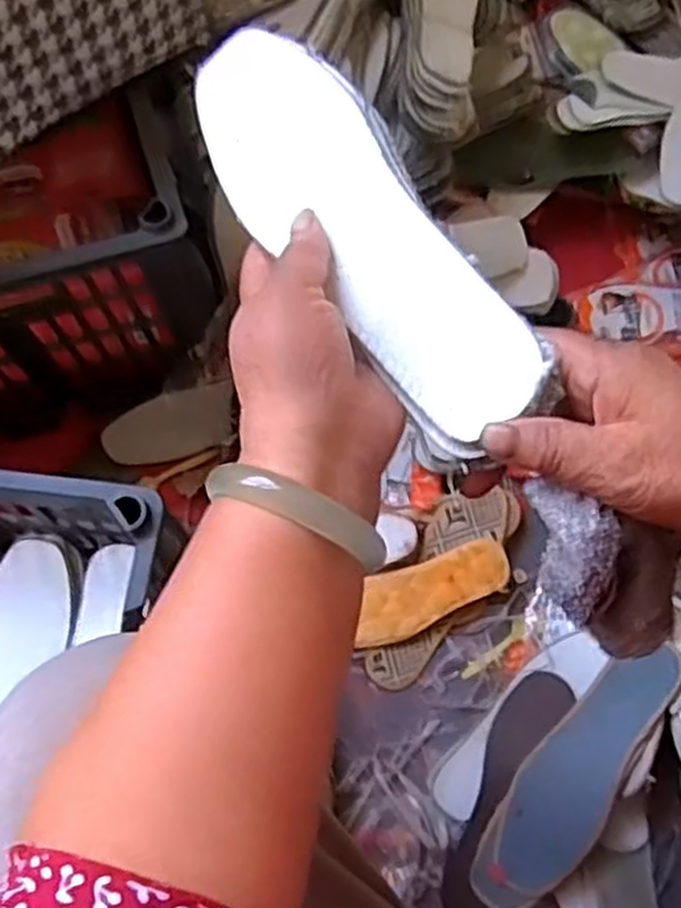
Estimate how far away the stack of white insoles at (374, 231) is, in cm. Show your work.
Edges: (215, 48), (528, 415)
Physical size: about 21.6 cm
Size in the image = sqrt((528 - 215)^2 + (415 - 48)^2) = 482 px
Focal length: about 840 px
Distance from the camera = focal length * physical size / size in the image = 840 * 21.6 / 482 = 37.6 cm
